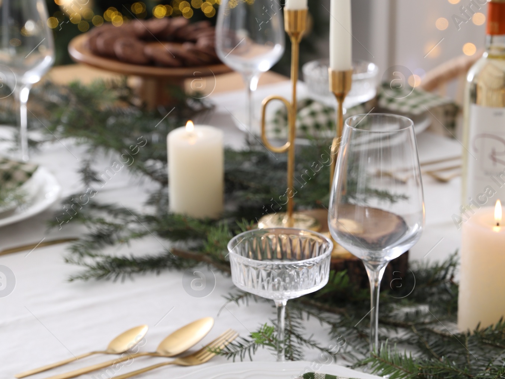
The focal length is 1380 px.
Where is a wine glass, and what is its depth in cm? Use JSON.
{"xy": [376, 196], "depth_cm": 131.9}
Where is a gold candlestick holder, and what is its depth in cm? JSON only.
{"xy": [288, 146], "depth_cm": 155.0}
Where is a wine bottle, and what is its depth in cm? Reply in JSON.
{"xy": [495, 113], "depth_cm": 159.0}
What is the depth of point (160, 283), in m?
1.59
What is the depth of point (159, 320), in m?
1.49
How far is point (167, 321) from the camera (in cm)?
148.8
